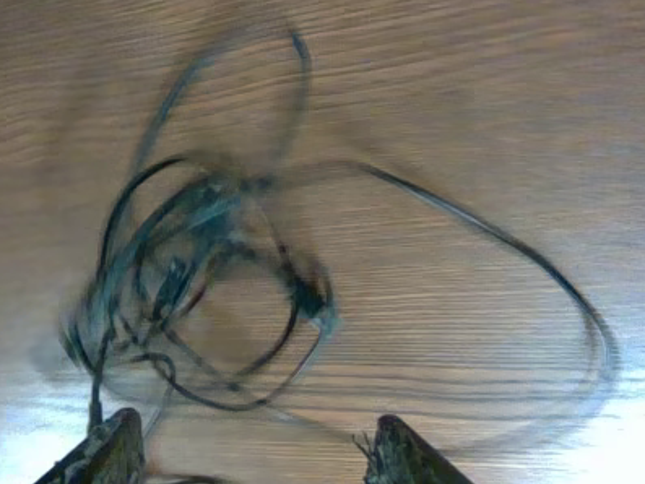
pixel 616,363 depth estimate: 0.266 m
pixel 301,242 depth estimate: 0.280 m
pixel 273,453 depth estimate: 0.308 m
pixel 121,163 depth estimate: 0.287 m
